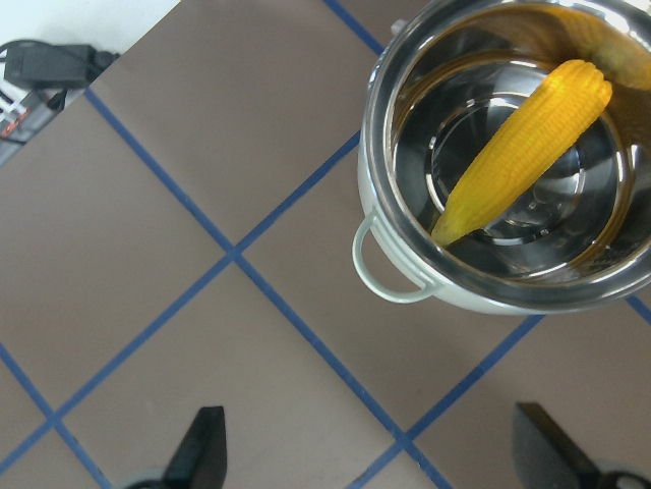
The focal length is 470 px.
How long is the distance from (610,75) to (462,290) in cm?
21.2

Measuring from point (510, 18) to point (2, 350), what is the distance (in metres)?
0.55

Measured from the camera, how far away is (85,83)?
1.650 feet

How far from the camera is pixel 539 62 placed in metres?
0.39

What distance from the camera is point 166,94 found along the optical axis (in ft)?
1.59

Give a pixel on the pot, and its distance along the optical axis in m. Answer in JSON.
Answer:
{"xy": [407, 295], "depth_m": 0.326}

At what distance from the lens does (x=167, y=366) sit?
17.95 inches

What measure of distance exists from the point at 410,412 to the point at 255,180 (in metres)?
0.27

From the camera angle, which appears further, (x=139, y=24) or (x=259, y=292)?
(x=139, y=24)

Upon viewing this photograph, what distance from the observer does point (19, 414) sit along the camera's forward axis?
1.521 feet

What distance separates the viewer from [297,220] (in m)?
0.46

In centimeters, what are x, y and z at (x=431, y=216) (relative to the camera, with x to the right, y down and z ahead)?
(8.8, -2.3, 40.5)

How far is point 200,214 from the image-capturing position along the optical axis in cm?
46.9

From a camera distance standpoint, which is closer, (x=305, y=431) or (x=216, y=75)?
(x=305, y=431)

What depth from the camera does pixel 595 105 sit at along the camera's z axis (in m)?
0.36

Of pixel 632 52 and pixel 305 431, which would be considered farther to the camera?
pixel 305 431

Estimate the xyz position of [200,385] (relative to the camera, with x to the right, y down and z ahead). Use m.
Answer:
(-0.124, 0.136, 0.451)

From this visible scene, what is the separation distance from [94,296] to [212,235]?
134mm
